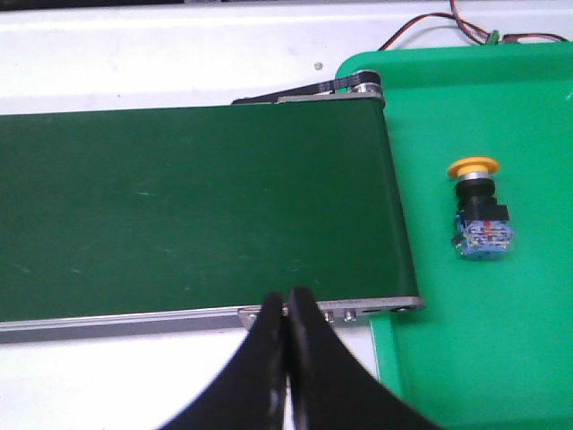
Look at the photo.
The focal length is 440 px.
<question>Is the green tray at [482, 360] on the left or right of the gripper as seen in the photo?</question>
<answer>Right</answer>
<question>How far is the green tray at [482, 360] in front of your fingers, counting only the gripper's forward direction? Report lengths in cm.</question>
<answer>15.9 cm</answer>
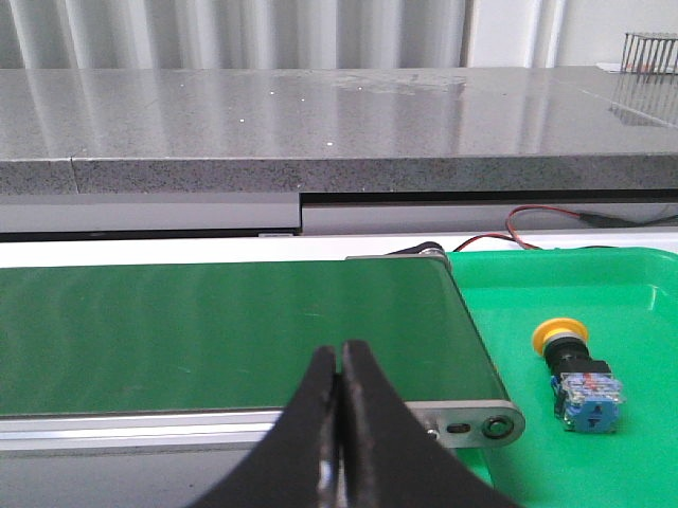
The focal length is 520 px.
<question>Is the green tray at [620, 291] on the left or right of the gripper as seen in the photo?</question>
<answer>Right</answer>
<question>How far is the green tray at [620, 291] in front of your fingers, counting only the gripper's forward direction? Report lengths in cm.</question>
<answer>33.1 cm</answer>
